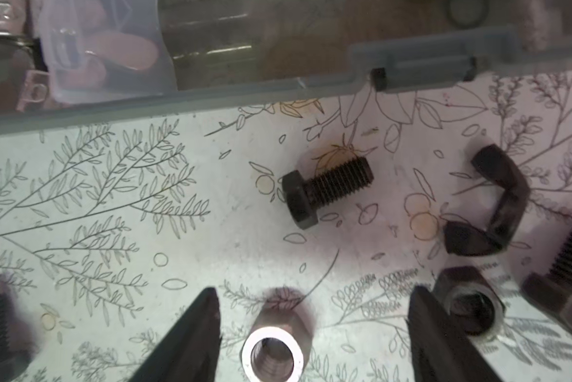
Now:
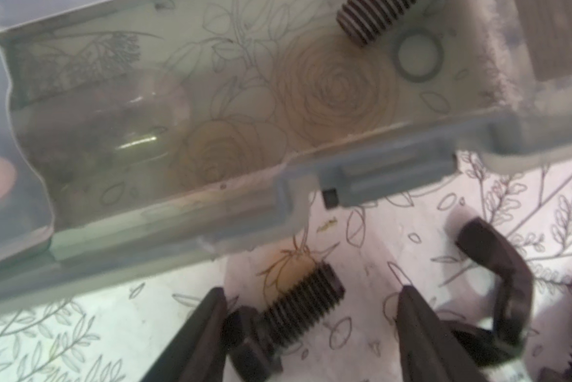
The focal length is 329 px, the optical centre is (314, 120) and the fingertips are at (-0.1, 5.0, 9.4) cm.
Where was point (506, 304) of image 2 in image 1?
[502, 206]
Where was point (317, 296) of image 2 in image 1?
[353, 175]
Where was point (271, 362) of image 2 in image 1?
[313, 210]
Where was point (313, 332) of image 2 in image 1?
[347, 207]
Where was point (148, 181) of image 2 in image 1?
[242, 76]
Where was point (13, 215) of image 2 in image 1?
[152, 80]
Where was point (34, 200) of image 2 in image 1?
[166, 74]
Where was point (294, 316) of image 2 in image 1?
[333, 183]
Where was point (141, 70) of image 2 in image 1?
out of view
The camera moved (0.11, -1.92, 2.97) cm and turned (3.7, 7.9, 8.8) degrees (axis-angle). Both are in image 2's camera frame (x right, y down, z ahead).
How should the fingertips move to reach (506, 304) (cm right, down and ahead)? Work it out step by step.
Match in image 1: (502, 206)
Lens distortion: small
Without the rotation = (502, 206) rotated by (-3.7, -7.9, -8.8) degrees = (460, 197)
Parallax in y = 197 - 304 = -107 px
Pixels from centre = 197 - 120 = 77 px
Depth = (focal length * move down - pixels from centre * move ahead) / parallax = (329 * (-1.92) - 77 * 2.97) / (-107) = (-631.68 - 228.69) / (-107) = -860.37 / (-107) = 8.0 cm
Right of the camera: about 4.7 cm
Down from the camera: about 4.2 cm
Offset = (right, down, depth) - fingertips = (4.7, 4.2, 8.0) - (-0.1, 5.0, 9.4) = (4.8, -0.8, -1.4) cm
Between the fingers? maybe
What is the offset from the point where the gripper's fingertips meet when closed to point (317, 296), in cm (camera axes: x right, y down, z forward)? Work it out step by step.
Match in image 1: (353, 175)
Lens distortion: small
Without the rotation = (353, 175) rotated by (-3.7, -7.9, -8.8) degrees = (317, 193)
Parallax in y = 193 - 296 = -103 px
Pixels from centre = 193 - 120 = 73 px
Depth = (focal length * move down - pixels from centre * move ahead) / parallax = (329 * (-1.92) - 73 * 2.97) / (-103) = (-631.68 - 216.81) / (-103) = -848.49 / (-103) = 8.2 cm
Right of the camera: about 0.1 cm
Down from the camera: about 4.1 cm
Offset = (right, down, depth) - fingertips = (0.1, 4.1, 8.2) - (-0.1, 5.0, 9.4) = (0.2, -0.9, -1.2) cm
Between the fingers? maybe
